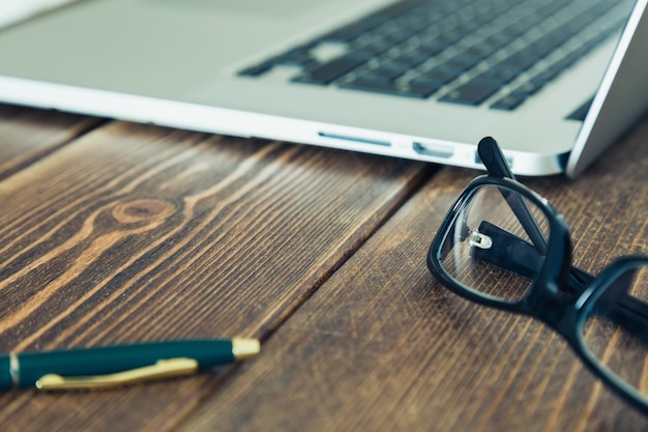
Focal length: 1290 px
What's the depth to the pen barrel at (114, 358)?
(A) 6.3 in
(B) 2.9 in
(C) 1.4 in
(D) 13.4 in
(D) 13.4 in
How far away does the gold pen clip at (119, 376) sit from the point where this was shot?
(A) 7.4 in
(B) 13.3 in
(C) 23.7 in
(B) 13.3 in
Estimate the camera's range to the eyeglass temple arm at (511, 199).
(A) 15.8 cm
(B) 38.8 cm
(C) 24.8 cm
(B) 38.8 cm
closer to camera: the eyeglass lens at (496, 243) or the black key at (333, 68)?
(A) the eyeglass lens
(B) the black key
(A) the eyeglass lens
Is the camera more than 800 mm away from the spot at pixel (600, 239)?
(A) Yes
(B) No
(B) No
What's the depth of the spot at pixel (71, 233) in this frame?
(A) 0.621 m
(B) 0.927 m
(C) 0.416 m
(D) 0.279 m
(C) 0.416 m
